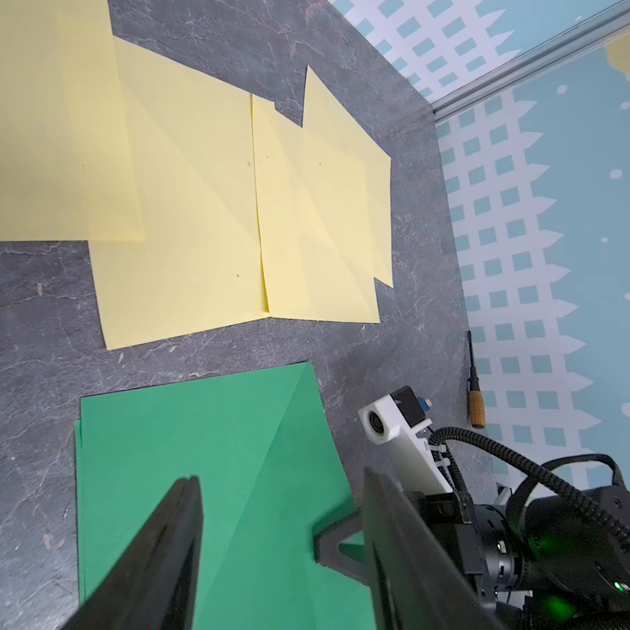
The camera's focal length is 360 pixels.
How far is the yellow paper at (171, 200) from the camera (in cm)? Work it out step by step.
Physical size ≈ 18.9 cm
Edges: (159, 55), (183, 334)
Size in pixels = sqrt((183 - 159)^2 + (334 - 55)^2) = 280 px
Distance from the camera = focal length * physical size / size in pixels = 360 * 18.9 / 280 = 24.3 cm
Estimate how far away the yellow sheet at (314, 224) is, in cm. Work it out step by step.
Physical size ≈ 18.8 cm
Edges: (305, 129), (323, 319)
Size in pixels = sqrt((323 - 305)^2 + (319 - 129)^2) = 191 px
Distance from the camera = focal length * physical size / size in pixels = 360 * 18.8 / 191 = 35.4 cm
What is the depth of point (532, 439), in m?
0.668
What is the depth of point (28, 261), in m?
0.183
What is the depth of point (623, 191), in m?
0.590
